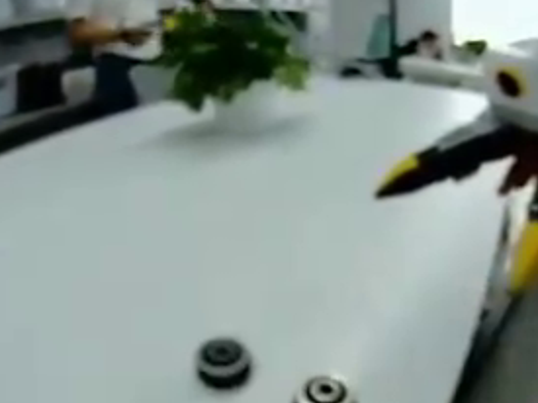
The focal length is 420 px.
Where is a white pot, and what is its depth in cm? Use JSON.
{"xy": [251, 108], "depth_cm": 89.7}
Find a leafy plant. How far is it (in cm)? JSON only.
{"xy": [222, 51], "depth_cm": 80.9}
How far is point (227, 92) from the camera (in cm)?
84.9
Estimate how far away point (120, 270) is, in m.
0.46
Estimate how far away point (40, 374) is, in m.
0.33
